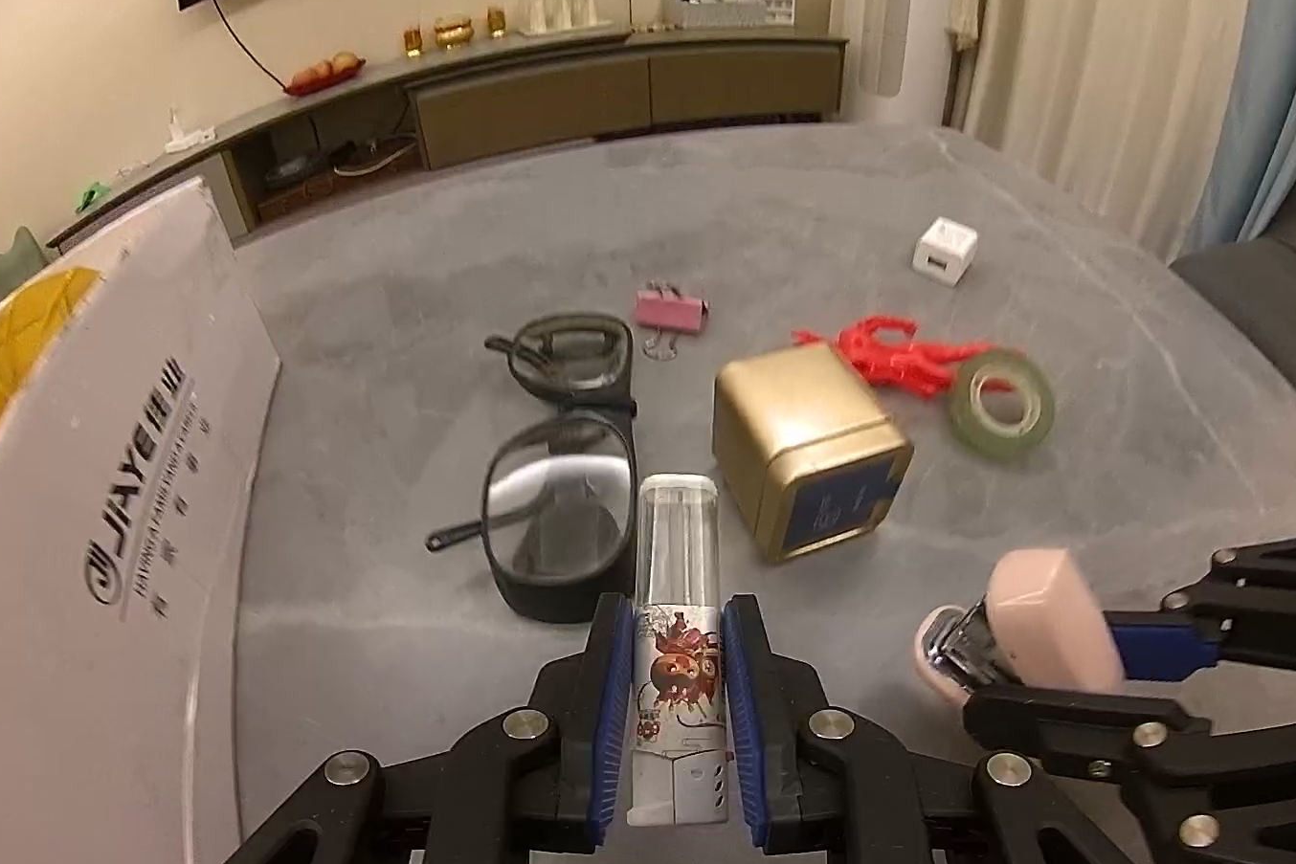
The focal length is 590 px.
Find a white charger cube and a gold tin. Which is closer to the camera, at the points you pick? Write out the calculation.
White charger cube: pixel (945, 254), depth: about 30.7 cm
Gold tin: pixel (804, 448), depth: about 16.4 cm
Comparison: 16.4 < 30.7
Closer: gold tin
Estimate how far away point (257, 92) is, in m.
1.10
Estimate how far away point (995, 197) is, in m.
0.42
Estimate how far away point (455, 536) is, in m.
0.18
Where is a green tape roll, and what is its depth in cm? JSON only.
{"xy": [1000, 409], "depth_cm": 23.9}
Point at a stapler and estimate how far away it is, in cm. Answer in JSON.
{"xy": [1039, 634], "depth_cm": 10.3}
